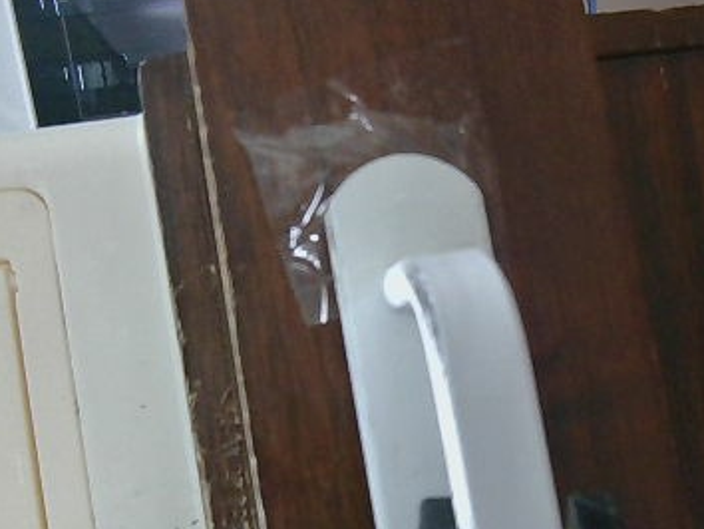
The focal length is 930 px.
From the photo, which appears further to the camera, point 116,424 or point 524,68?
point 116,424

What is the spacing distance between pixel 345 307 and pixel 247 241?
0.082 feet

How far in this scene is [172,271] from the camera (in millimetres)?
240

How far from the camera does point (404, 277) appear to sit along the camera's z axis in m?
0.150

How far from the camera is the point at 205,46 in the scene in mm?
191

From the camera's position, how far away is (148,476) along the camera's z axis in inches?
9.33

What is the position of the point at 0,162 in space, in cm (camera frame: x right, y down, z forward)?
(-8.8, -2.6, 24.8)

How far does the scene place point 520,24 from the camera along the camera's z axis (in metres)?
0.195

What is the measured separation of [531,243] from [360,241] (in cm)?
3.7

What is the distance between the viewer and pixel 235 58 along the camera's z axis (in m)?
0.190

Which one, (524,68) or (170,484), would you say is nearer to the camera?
(524,68)

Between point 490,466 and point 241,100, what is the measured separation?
0.308 ft

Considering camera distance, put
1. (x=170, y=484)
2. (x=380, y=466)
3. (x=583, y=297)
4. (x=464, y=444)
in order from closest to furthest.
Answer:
(x=464, y=444), (x=380, y=466), (x=583, y=297), (x=170, y=484)

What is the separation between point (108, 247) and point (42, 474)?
0.192 feet

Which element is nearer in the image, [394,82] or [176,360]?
[394,82]

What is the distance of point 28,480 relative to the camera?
0.776ft

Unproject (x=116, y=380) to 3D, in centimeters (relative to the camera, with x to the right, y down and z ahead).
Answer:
(-5.9, 2.9, 24.0)

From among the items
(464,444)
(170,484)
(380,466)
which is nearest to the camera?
(464,444)

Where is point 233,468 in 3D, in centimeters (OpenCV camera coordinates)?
(-2.9, 5.0, 23.3)

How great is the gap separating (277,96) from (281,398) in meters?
0.060

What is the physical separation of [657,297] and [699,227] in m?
0.023

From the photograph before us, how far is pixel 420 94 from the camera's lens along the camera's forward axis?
0.626 feet

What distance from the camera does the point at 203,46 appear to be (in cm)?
19.1
